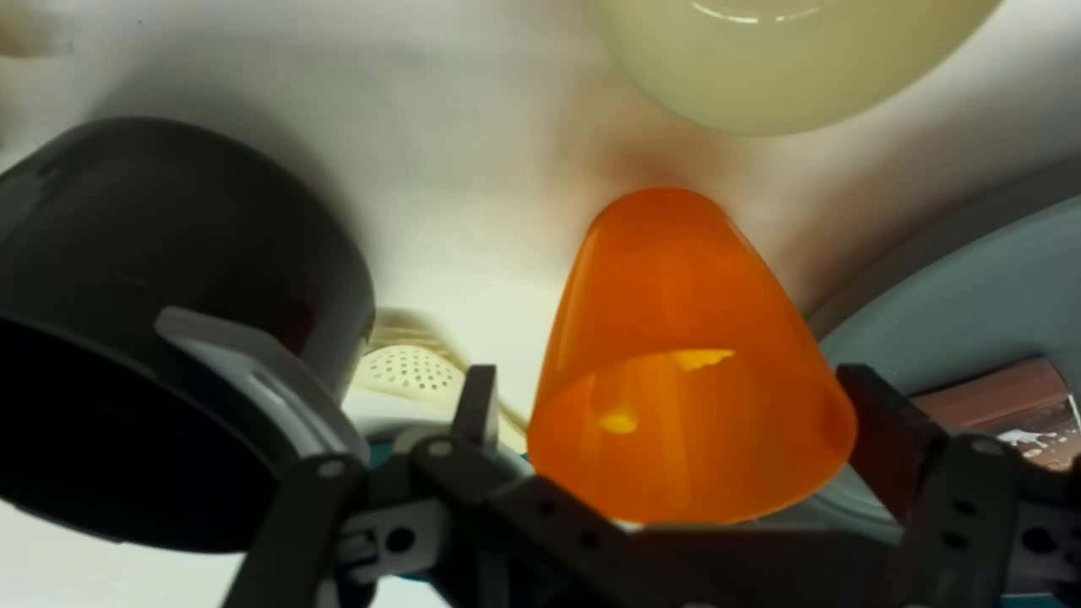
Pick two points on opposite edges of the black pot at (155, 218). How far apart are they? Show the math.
Real size ≈ 12.1 cm
Edge pixels: (187, 126), (187, 549)
Size in pixels = 549 - 126 = 423 px
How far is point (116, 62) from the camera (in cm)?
17.3
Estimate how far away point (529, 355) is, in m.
0.248
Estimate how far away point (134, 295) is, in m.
0.128
